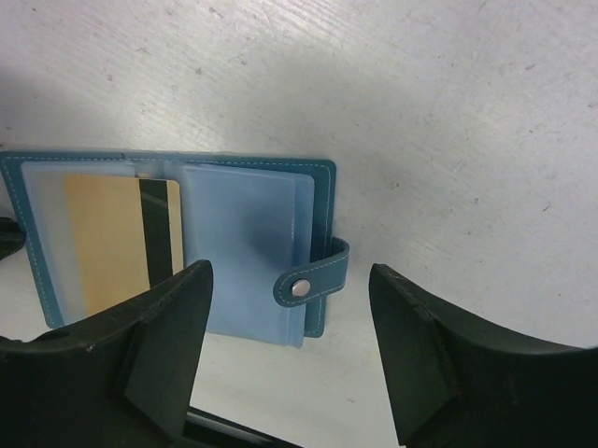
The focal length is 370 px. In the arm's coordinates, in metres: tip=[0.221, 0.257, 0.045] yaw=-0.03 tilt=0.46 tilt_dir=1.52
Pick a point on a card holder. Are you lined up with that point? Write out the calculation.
Card holder: at (258, 214)
Where the gripper would land: (290, 227)
Error right in the picture ≈ -0.016 m
Error up in the picture ≈ 0.007 m
Picture right, in the arm's axes = (cos(yaw), sin(yaw)) = (cos(-0.03), sin(-0.03)) = (1.000, -0.030)
Picture up, in the arm's axes = (-sin(yaw), cos(yaw)) = (0.030, 1.000)
Move = error right × picture right + error up × picture up = -0.016 × (1.000, -0.030) + 0.007 × (0.030, 1.000) = (-0.016, 0.007) m
Target = tip + move = (0.221, 0.257) + (-0.016, 0.007) = (0.205, 0.264) m
Length of the move = √((-0.016)² + 0.007²) = 0.017 m
Lined up (within 0.02 m)? 0.017 < 0.02, so yes
